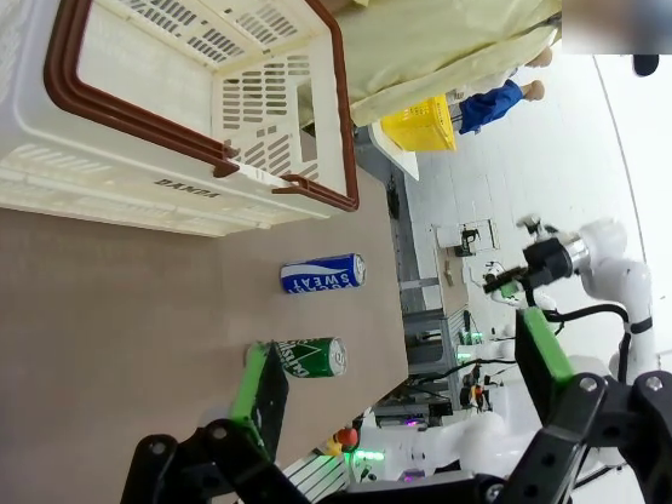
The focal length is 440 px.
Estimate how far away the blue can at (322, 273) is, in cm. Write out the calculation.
Physical span ≈ 13.4 cm
Edges: (281, 278), (364, 269)
Span in the image = √((364 − 281)² + (278 − 269)²) = 83 px
Depth = focal length × physical span / span in the image = 440 × 13.4 / 83 = 71.0 cm
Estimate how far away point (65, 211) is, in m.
0.316
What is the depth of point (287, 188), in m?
0.358
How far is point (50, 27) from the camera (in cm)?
15.1
